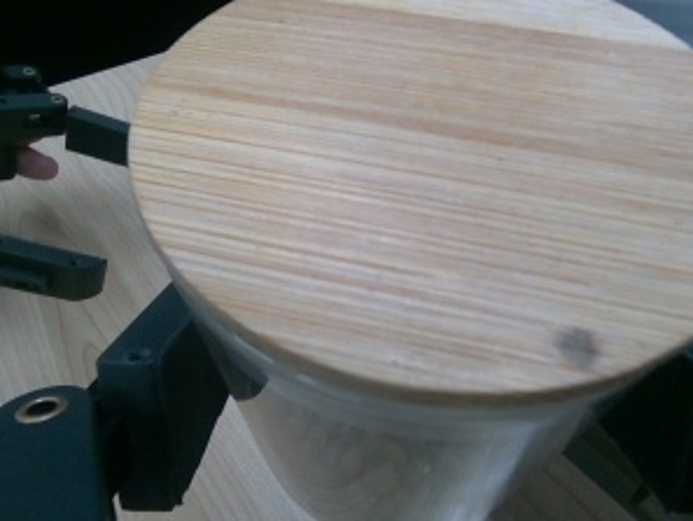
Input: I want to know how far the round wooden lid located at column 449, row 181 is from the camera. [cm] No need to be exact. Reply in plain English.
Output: It's roughly 6 cm from the lens.
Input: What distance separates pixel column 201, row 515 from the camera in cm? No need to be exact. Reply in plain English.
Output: That's 19 cm.
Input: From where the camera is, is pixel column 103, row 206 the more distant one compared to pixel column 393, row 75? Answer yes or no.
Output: Yes.
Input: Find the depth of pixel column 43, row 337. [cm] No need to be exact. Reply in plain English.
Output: Approximately 25 cm.
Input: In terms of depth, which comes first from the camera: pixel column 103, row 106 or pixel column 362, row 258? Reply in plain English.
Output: Pixel column 362, row 258 is nearer the lens.
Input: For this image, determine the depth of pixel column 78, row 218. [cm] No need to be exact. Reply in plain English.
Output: 31 cm from the camera.
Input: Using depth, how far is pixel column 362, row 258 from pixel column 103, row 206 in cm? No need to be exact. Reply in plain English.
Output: Best guess: 31 cm.
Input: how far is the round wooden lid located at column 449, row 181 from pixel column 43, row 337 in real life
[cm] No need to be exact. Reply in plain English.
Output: approx 25 cm
